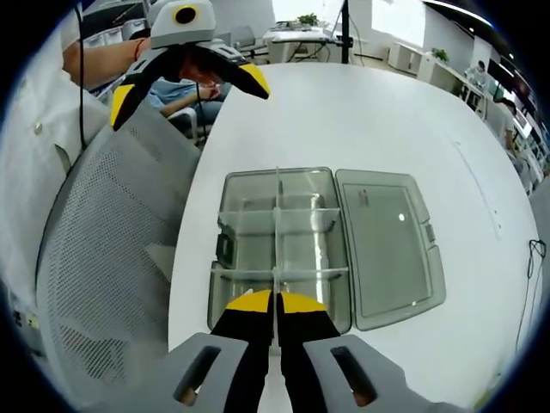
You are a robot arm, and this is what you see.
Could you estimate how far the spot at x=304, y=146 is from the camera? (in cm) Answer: 27.0
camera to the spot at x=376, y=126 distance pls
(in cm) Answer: 28.7
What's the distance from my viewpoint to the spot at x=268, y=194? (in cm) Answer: 22.2
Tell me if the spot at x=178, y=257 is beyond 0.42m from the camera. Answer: Nope.
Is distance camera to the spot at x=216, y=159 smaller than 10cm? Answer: Nope.
